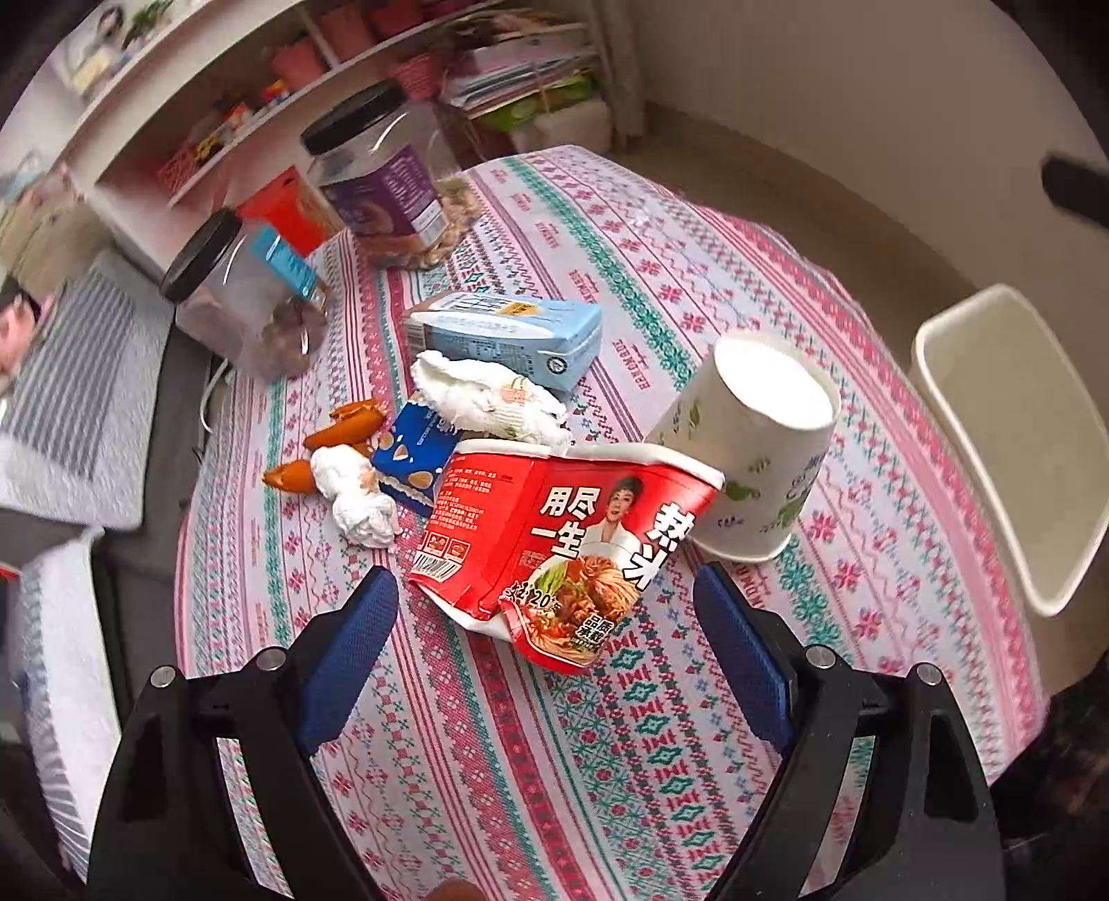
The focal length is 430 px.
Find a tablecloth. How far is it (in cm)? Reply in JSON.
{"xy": [694, 728], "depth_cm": 16.1}
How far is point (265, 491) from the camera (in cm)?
29.6
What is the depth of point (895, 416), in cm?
18.5
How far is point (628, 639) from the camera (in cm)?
18.9
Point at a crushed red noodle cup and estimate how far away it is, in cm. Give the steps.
Position in the image: (555, 534)
Opposite edges: (501, 636), (600, 444)
Size in pixels = sqrt((600 - 501)^2 + (636 - 444)^2) = 216 px
Physical size ≈ 8.3 cm
Depth = focal length * physical size / size in pixels = 430 * 8.3 / 216 = 16.5 cm
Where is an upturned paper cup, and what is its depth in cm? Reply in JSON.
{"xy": [756, 451], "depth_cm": 13.0}
